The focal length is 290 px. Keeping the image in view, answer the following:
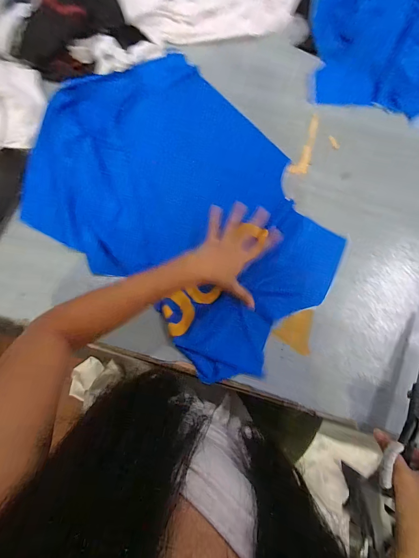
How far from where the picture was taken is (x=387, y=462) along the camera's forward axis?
33.6cm

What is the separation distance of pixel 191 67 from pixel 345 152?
0.37m

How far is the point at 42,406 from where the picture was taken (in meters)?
0.26

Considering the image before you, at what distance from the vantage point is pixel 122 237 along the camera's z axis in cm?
49.2

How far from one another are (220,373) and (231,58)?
2.270 feet

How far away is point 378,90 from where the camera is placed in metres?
0.62

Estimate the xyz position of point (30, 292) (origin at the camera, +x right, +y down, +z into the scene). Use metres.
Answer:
(-0.287, 0.022, 0.463)

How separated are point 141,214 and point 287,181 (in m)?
0.28

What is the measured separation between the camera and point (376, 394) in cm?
44.0

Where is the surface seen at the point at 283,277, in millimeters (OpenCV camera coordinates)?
(120, -3, 471)

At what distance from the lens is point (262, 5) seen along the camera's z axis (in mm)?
635

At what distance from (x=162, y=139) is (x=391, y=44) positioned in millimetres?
502

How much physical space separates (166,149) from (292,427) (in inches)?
24.21

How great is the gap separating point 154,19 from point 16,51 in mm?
273

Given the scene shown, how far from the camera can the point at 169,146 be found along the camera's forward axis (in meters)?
0.55

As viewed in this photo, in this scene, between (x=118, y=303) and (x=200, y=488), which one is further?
(x=118, y=303)

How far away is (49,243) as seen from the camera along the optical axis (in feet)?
1.56

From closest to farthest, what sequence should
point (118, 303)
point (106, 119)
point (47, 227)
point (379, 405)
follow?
point (118, 303), point (379, 405), point (47, 227), point (106, 119)

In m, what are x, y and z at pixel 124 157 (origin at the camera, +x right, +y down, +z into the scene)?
(-0.153, -0.221, 0.525)

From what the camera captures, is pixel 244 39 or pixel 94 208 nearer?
pixel 94 208

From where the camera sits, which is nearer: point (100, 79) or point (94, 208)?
point (94, 208)

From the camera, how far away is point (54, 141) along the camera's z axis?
1.689ft

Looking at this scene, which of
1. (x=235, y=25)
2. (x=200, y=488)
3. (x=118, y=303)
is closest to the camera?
(x=200, y=488)
